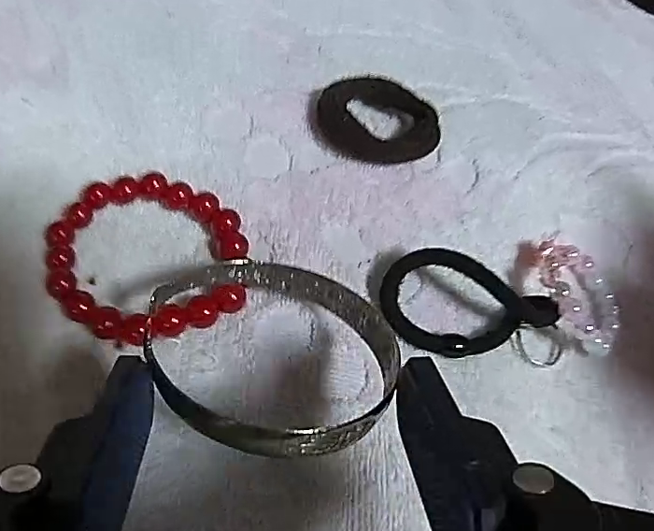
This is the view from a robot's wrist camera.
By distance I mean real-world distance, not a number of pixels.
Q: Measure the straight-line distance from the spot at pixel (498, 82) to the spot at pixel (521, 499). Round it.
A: ~25 cm
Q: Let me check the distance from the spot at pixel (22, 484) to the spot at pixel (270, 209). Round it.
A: ~13 cm
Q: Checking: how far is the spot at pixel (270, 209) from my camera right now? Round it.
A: ~19 cm
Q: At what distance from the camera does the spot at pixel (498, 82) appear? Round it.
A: ~28 cm
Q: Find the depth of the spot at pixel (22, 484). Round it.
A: ~7 cm
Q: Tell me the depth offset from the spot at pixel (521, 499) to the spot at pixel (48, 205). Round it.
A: ~8 cm
